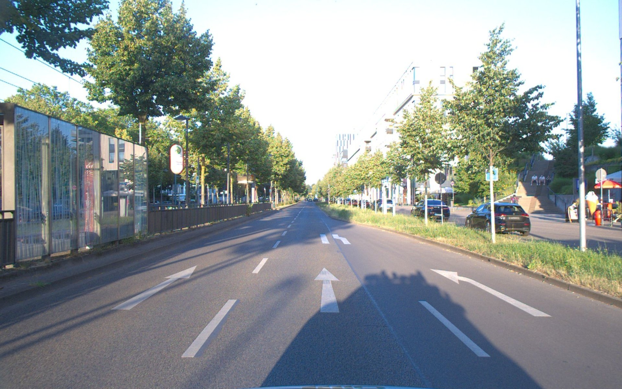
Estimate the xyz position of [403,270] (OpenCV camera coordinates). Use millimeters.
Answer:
(1994, 1736, 11989)

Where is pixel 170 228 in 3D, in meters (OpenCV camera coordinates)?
(-5.17, 1.26, 18.57)

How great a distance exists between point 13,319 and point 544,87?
16709mm

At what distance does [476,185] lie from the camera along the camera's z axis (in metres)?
57.1

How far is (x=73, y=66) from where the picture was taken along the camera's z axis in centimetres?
934

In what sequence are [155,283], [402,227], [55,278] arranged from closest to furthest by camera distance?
[55,278] → [155,283] → [402,227]

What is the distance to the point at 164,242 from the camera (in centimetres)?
1677

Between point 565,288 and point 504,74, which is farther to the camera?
point 504,74

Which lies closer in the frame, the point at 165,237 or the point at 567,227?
the point at 165,237

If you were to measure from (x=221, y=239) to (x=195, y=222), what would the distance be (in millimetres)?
2466

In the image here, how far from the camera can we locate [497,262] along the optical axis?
13.4m

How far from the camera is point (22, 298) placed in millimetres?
7692

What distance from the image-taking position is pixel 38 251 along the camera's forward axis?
31.3ft

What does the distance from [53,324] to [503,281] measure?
26.8ft

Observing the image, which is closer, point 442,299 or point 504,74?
point 442,299

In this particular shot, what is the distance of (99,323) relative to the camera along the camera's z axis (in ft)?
21.4

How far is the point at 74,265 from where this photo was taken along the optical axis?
418 inches

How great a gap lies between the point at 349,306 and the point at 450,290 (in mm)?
2386

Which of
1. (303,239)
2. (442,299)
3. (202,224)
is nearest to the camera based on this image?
(442,299)

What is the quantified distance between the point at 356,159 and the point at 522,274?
45856mm

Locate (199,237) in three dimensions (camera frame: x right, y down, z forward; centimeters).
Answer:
(-445, 169, 2002)

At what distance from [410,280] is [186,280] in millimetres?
4409

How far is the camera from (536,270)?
36.8ft
